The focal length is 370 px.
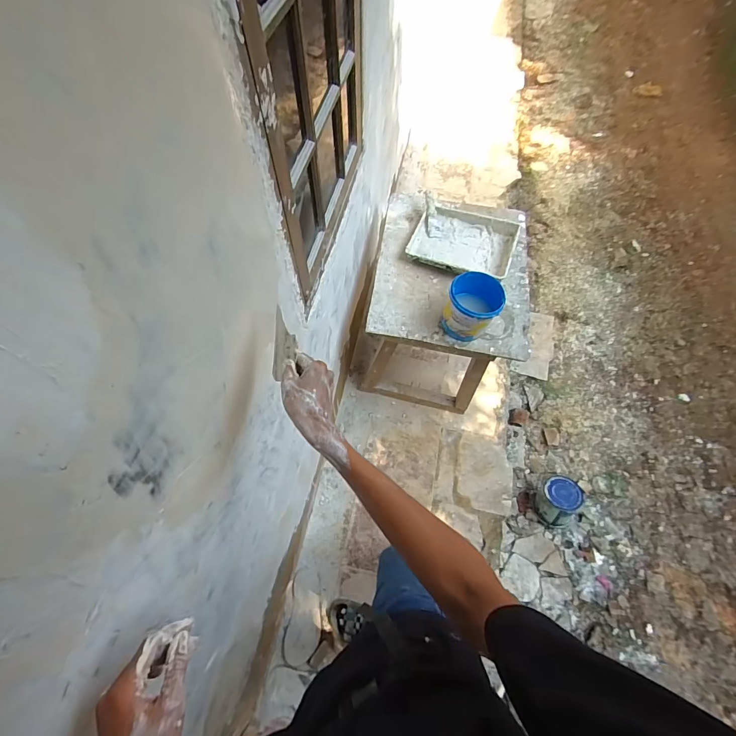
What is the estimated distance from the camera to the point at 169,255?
37.6 centimetres

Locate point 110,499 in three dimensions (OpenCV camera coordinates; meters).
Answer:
(-0.247, 0.126, 0.358)

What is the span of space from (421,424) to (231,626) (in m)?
1.037

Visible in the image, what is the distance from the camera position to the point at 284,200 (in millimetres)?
656

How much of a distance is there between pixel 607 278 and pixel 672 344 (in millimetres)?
513

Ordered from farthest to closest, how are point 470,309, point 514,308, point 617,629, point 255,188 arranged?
point 617,629 > point 514,308 > point 470,309 > point 255,188

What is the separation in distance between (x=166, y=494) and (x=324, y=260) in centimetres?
69.8

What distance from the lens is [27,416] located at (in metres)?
0.261

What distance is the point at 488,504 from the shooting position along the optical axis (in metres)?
1.510

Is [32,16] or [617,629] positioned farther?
[617,629]

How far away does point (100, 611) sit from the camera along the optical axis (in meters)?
0.377

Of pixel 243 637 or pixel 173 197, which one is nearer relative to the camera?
pixel 173 197

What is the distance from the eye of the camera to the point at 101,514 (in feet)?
1.148

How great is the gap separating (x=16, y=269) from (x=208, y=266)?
0.732 ft

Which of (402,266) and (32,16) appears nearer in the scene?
(32,16)

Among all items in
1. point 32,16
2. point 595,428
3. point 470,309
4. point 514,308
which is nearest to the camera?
point 32,16

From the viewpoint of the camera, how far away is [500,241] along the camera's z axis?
1.386 metres

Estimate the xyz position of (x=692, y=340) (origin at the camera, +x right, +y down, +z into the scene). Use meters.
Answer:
(1.797, -0.152, 2.075)

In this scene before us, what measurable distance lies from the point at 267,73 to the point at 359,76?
605mm

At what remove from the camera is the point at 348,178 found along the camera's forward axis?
1095 mm

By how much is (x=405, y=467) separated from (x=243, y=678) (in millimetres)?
849

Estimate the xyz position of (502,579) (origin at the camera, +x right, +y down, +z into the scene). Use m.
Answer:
(0.549, 0.862, 1.523)

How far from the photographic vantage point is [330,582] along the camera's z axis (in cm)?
136.2
